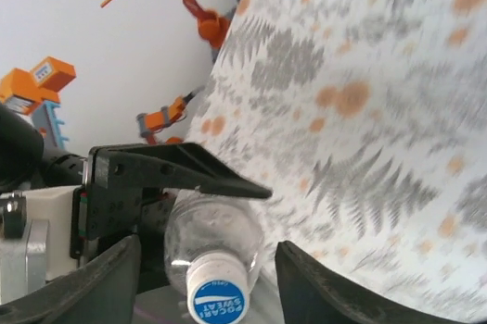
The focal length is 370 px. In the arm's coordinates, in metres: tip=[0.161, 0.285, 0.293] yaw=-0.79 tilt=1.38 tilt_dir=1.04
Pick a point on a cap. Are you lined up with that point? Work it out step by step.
Cap: pixel (218, 301)
Going straight down, the gripper lands at: (478, 296)
Error right in the image ≈ -0.020 m
Error up in the image ≈ -0.019 m
Image right, in the arm's axes = (cos(yaw), sin(yaw)) = (cos(-0.79), sin(-0.79)) = (0.704, -0.710)
Image up, in the arm's axes = (-sin(yaw), cos(yaw)) = (0.710, 0.704)
Move = error right × image right + error up × image up = -0.020 × (0.704, -0.710) + (-0.019) × (0.710, 0.704) = (-0.028, 0.001) m
New position = tip + move = (0.161, 0.285) + (-0.028, 0.001) = (0.133, 0.286) m
Distance to move = √((-0.028)² + 0.001²) = 0.028 m
Lined up (within 0.02 m)? 0.028 ≥ 0.02, so no
